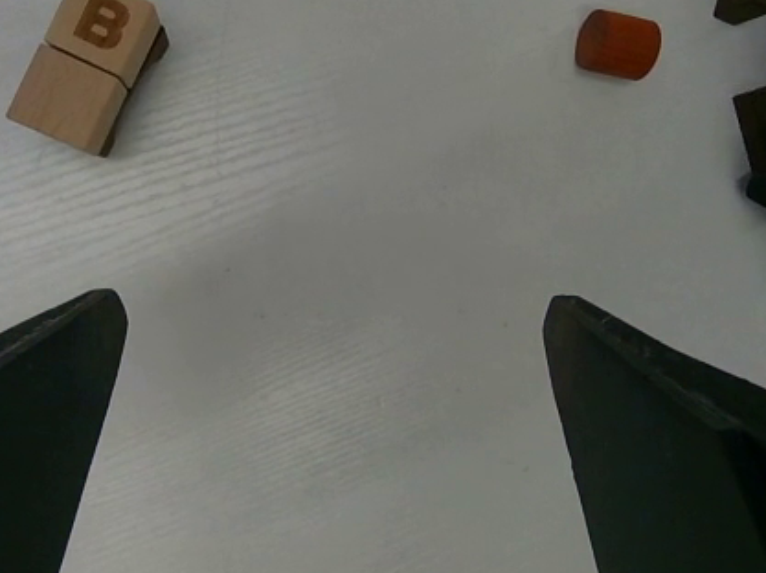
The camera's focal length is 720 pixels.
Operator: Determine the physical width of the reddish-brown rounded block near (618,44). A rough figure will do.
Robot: 4 centimeters, roughly.
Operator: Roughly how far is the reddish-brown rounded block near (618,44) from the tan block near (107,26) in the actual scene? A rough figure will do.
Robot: About 22 centimeters.
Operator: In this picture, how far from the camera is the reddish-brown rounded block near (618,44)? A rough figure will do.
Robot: 33 centimeters, roughly.
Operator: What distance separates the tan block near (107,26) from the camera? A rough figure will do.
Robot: Roughly 26 centimeters from the viewpoint.
